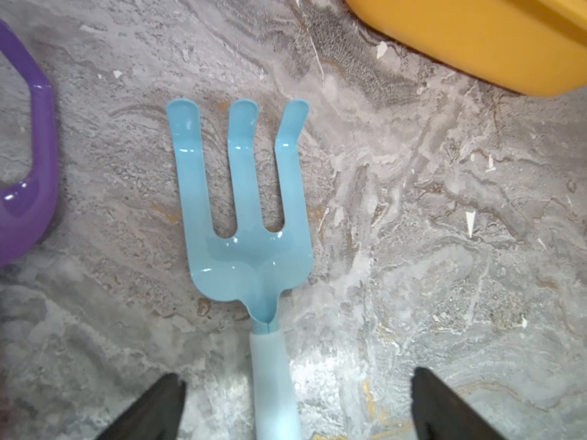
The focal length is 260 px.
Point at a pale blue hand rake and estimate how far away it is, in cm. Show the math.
Location: (247, 266)
Endpoints: (193, 280), (306, 277)
Size in pixels = √((306 - 193)² + (280 - 277)²) = 113 px
Real size ≈ 6.0 cm
Distance from the camera = focal length × real size / size in pixels = 260 × 6.0 / 113 = 13.8 cm
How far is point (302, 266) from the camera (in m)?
0.146
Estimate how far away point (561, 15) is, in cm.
12.9
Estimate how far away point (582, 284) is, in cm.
23.1
